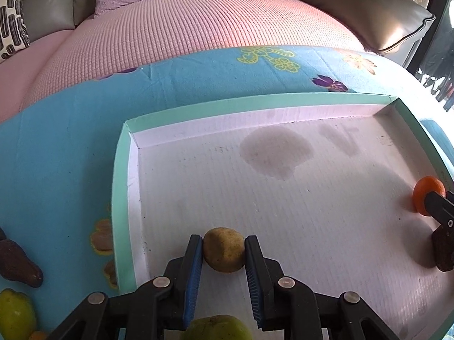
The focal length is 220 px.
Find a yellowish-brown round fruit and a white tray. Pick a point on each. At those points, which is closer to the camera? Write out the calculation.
Yellowish-brown round fruit: pixel (224, 253), depth ≈ 10.6 cm
White tray: pixel (323, 218), depth ≈ 13.8 cm
Compare the depths: 10.6 < 13.8
Closer: yellowish-brown round fruit
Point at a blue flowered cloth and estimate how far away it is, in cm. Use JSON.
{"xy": [58, 165], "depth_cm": 15.7}
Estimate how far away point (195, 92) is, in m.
0.195
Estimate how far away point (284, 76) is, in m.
0.215
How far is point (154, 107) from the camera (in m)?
0.187
